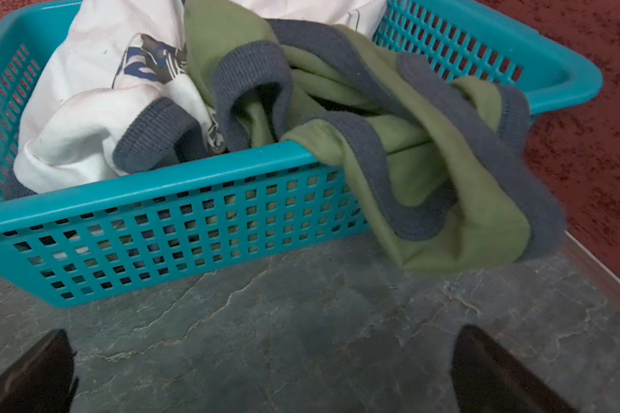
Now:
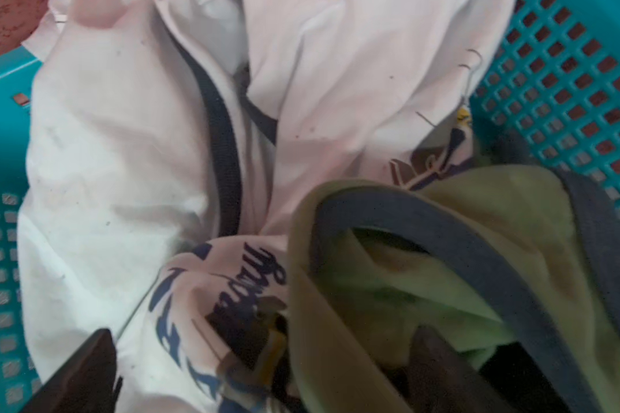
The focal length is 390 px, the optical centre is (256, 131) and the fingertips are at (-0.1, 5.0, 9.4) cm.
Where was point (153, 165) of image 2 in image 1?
[143, 26]
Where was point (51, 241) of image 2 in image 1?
[66, 64]
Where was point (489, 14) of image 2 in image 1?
out of view
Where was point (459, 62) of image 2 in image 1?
[346, 12]
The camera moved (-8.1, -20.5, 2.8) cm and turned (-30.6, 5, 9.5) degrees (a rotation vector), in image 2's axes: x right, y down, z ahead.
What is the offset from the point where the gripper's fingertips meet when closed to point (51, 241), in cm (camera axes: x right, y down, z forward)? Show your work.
Same point in image 1: (66, 64)
Lens distortion: small
With the camera's turn undone = (66, 64) rotated by (30.6, -5, -9.5) degrees = (-70, -159)
Shift in y = -159 - 241 = -400 px
Pixels from centre = -159 - 131 = -290 px
Depth = (focal length * move down - pixels from centre * move ahead) / shift = (390 * (-20.5) - (-290) * 2.8) / (-400) = (-7995 - (-812)) / (-400) = -7183 / (-400) = 18.0 cm
Right of the camera ~ -9.5 cm
Down from the camera ~ 4.8 cm
Offset = (right, down, depth) - fingertips = (-9.5, 4.8, 18.0) - (-0.1, 5.0, 9.4) = (-9.4, -0.2, 8.6) cm
Between the fingers? no
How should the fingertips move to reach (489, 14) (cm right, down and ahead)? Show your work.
Same point in image 1: out of view, so can't triangulate
Depth by eye ~ 19.9 cm
Right of the camera ~ 11.9 cm
Down from the camera ~ -5.6 cm
Offset = (right, down, depth) - fingertips = (11.9, -5.6, 19.9) - (-0.1, 5.0, 9.4) = (12.0, -10.6, 10.5) cm
Between the fingers? no
